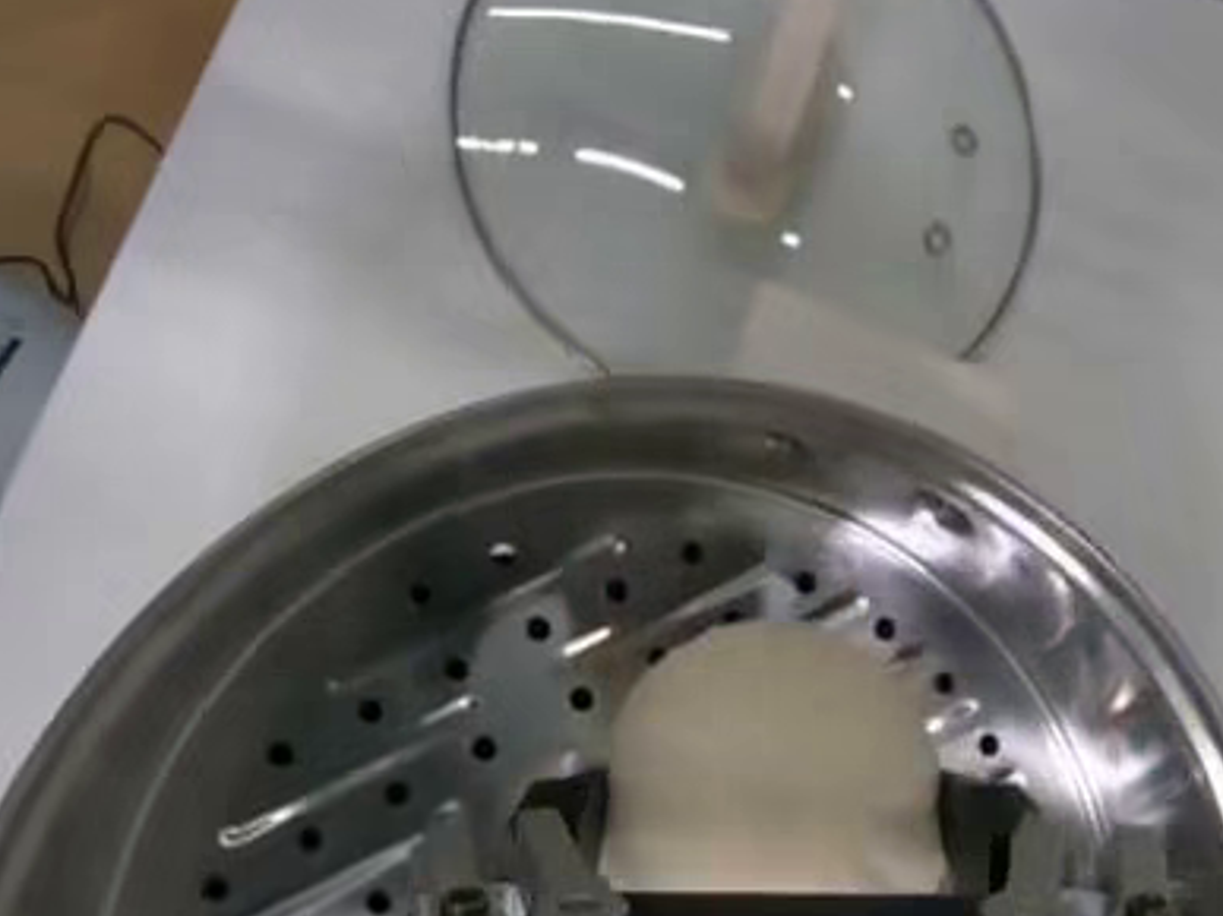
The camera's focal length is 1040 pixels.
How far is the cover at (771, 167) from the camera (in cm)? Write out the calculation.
Real span ~ 27.4 cm
Opposite edges: (459, 167), (1038, 167)
Span in the image = 1038 - 459 = 579 px
Depth = focal length * real span / span in the image = 1040 * 27.4 / 579 = 49.2 cm
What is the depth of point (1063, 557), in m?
0.25
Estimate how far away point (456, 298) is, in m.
0.45
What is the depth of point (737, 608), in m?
0.30
